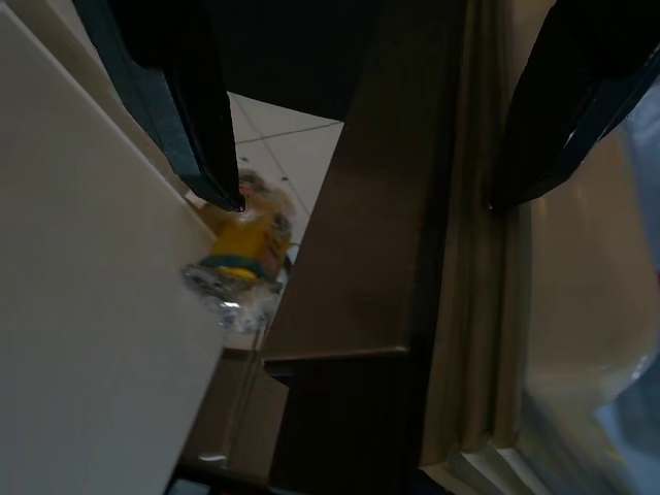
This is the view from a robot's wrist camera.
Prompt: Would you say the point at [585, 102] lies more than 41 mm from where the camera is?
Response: Yes.

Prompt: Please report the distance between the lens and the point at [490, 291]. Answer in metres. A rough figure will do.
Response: 0.10 m from the camera.

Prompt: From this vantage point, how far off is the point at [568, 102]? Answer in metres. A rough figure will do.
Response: The point at [568, 102] sits about 0.07 m away.

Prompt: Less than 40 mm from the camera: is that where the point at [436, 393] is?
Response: No.

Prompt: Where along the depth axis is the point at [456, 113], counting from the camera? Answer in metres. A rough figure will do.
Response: Looks like 0.12 m.

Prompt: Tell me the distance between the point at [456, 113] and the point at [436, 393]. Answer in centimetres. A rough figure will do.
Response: Around 8 cm.

